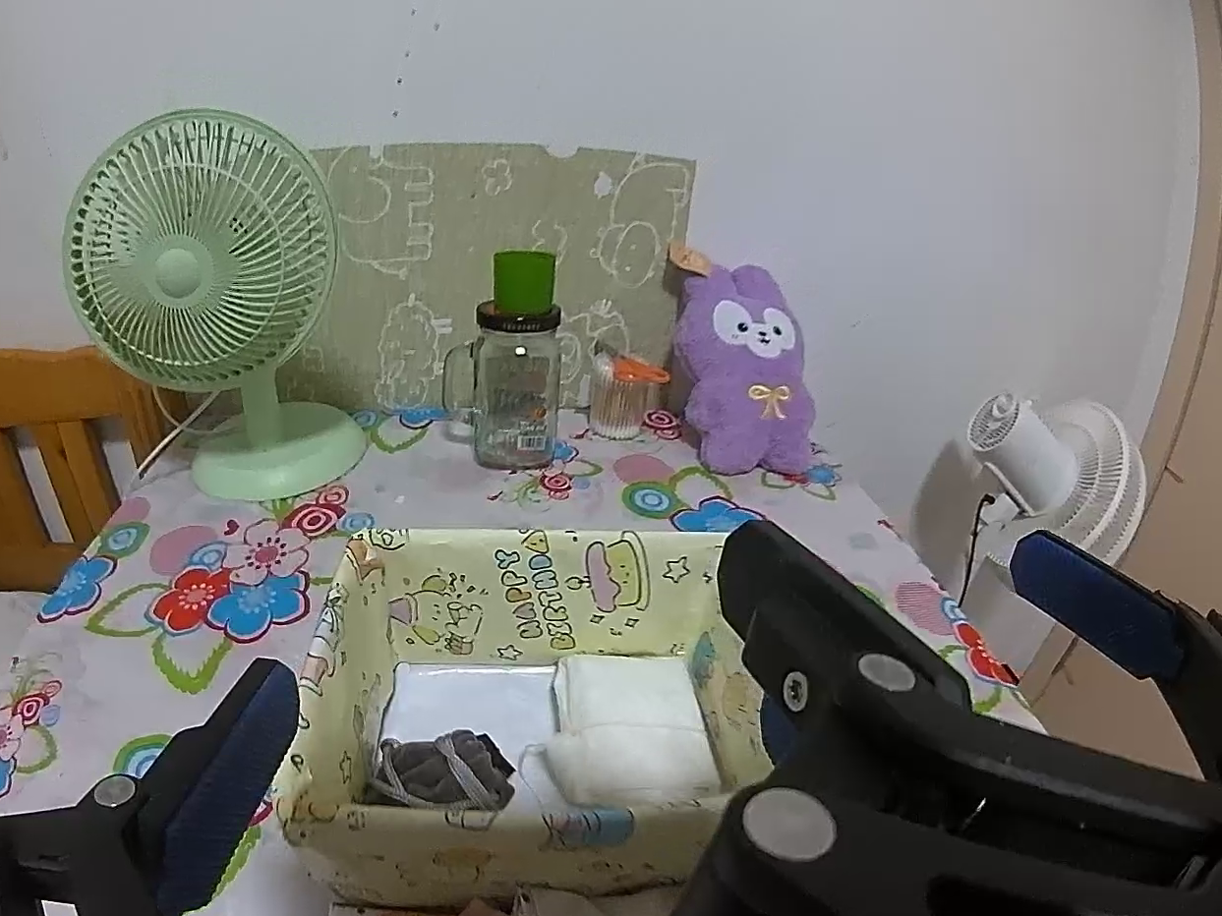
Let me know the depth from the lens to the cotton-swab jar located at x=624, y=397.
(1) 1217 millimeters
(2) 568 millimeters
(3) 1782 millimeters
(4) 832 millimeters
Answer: (2)
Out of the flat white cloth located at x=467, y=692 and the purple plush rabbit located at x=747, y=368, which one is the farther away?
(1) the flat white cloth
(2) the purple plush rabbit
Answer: (2)
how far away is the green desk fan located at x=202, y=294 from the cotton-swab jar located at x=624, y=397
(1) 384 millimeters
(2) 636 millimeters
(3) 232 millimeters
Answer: (1)
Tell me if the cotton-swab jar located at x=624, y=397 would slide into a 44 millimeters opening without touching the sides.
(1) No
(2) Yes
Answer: (1)
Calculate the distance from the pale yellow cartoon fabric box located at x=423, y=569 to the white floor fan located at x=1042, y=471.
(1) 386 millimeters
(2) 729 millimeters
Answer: (2)
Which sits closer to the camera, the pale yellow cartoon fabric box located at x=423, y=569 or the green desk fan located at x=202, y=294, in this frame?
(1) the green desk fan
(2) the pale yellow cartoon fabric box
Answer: (2)
